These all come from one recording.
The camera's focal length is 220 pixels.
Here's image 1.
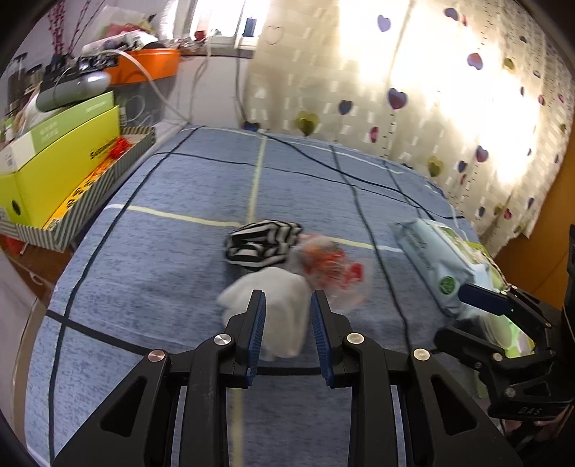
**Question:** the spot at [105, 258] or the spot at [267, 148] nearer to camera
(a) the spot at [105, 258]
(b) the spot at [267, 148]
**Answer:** (a)

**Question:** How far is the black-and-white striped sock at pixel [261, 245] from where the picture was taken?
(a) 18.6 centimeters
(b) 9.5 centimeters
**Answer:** (a)

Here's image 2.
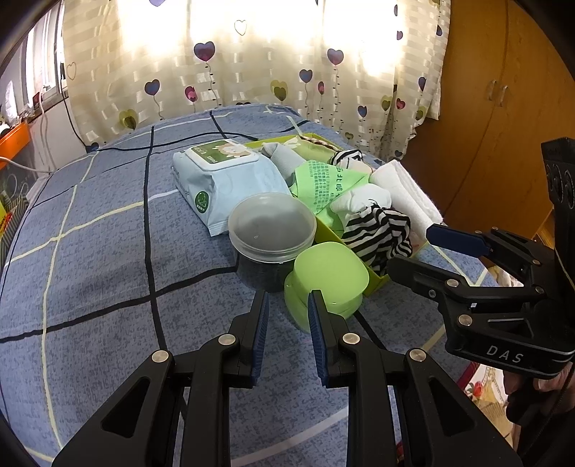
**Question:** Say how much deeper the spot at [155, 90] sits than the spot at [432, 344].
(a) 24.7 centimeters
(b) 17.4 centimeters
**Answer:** (a)

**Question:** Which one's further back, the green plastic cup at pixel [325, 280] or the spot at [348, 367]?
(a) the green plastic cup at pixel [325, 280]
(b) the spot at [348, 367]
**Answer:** (a)

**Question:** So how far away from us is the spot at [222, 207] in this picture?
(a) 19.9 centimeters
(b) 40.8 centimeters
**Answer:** (a)

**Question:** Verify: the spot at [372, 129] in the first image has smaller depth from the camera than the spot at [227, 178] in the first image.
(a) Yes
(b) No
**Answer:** (b)

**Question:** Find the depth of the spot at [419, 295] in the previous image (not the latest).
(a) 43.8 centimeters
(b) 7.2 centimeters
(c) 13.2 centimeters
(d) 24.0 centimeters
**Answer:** (d)

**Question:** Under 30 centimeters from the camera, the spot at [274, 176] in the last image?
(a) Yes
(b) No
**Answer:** (a)

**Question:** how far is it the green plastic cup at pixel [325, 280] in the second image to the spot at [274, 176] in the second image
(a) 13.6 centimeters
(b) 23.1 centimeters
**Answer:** (a)

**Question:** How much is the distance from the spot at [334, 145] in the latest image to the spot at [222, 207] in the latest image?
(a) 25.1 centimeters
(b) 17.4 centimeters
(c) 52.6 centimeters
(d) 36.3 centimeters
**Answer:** (a)

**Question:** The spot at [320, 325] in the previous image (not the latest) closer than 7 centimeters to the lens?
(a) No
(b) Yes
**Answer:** (a)

